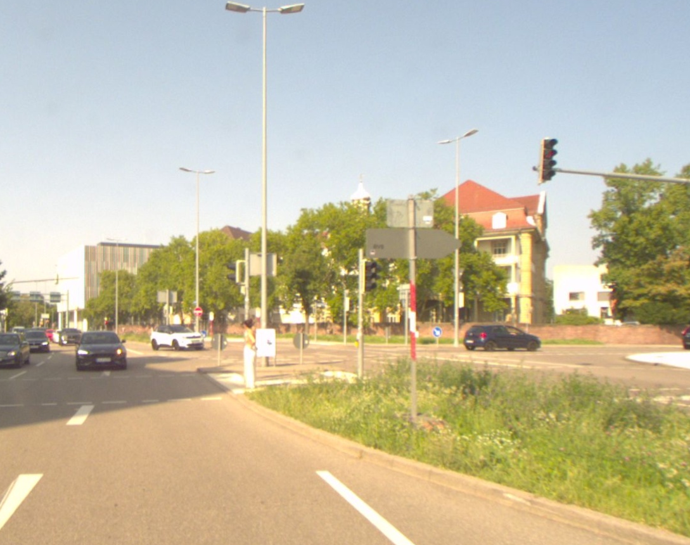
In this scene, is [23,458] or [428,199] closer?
[23,458]

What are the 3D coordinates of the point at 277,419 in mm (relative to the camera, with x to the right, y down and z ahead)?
(-1097, 2306, 9077)

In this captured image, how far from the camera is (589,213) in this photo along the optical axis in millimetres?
89565

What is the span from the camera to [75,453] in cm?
671

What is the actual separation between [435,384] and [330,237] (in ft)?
227

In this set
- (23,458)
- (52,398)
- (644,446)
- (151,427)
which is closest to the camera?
(23,458)

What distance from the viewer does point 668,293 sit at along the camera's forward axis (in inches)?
3135

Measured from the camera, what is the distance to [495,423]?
27.8 feet

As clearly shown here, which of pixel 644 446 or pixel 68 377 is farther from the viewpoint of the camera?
pixel 68 377

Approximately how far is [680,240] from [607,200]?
16979mm

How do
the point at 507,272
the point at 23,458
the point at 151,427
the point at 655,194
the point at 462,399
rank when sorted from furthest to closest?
the point at 655,194 → the point at 507,272 → the point at 462,399 → the point at 151,427 → the point at 23,458

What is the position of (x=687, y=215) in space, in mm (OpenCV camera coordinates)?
(36731, -5892, 84371)

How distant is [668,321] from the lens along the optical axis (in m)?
80.8

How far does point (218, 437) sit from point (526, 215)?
87.7m

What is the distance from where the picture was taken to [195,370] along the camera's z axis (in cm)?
1980

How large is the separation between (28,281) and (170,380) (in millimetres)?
30934

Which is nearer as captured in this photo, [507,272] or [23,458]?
[23,458]

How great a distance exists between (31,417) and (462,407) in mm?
7307

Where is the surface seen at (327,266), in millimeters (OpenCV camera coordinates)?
(-3279, -771, 79370)

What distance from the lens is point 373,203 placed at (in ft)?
280

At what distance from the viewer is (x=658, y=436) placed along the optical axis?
768cm

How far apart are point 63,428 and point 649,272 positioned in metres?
81.7

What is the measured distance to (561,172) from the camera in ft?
60.5
